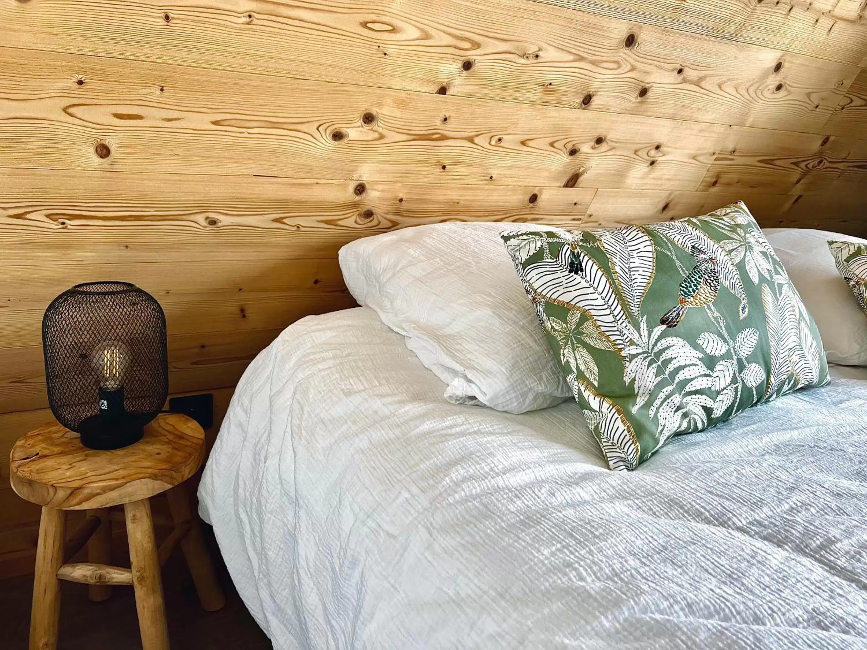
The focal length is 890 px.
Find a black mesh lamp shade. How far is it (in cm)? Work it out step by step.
Location: (105, 361)
Edges: (101, 282), (110, 448)
Apparent size = sqrt((110 - 101)^2 + (448 - 282)^2) = 166 px
Actual size: about 25.9 cm
Distance = focal length * actual size / apparent size = 890 * 25.9 / 166 = 138.9 cm
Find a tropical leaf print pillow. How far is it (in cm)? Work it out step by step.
Location: (669, 325)
Edges: (526, 291), (823, 354)
Apparent size = sqrt((823 - 526)^2 + (354 - 291)^2) = 304 px
Actual size: about 44.1 cm
Distance = focal length * actual size / apparent size = 890 * 44.1 / 304 = 129.1 cm
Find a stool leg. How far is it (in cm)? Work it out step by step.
Location: (196, 551)
Edges: (174, 486), (215, 610)
Apparent size = sqrt((215 - 174)^2 + (610 - 486)^2) = 131 px
Actual size: about 23.4 cm
Distance = focal length * actual size / apparent size = 890 * 23.4 / 131 = 159.0 cm
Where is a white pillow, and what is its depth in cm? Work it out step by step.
Location: (460, 312)
Edges: (377, 236), (557, 402)
Apparent size = sqrt((557 - 377)^2 + (402 - 236)^2) = 245 px
Actual size: about 38.8 cm
Distance = focal length * actual size / apparent size = 890 * 38.8 / 245 = 140.9 cm
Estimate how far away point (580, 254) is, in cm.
127.8
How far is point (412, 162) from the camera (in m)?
1.572
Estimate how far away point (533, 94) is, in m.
1.569
